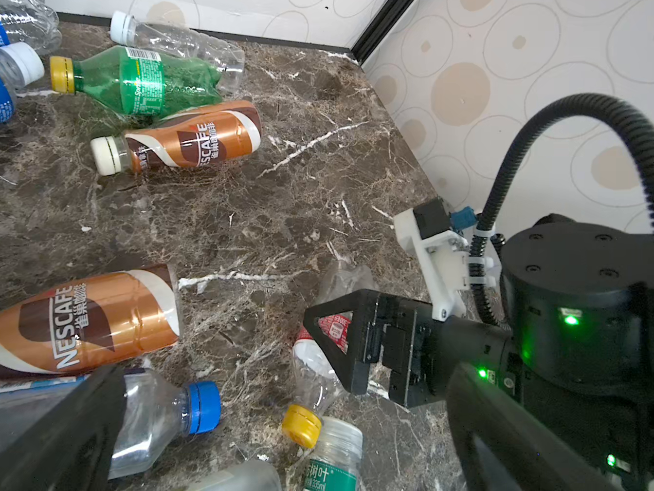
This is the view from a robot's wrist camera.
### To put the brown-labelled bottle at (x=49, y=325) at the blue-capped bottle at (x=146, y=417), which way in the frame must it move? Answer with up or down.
down

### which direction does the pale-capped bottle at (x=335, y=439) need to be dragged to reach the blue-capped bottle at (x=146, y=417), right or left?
left

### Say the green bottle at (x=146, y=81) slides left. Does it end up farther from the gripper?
yes

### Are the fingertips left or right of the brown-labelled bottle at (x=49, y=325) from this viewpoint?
right

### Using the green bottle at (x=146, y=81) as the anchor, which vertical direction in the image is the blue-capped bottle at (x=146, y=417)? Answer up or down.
down

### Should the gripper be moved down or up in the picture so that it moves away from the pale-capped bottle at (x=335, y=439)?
up

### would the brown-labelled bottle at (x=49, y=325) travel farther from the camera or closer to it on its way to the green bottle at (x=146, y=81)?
farther

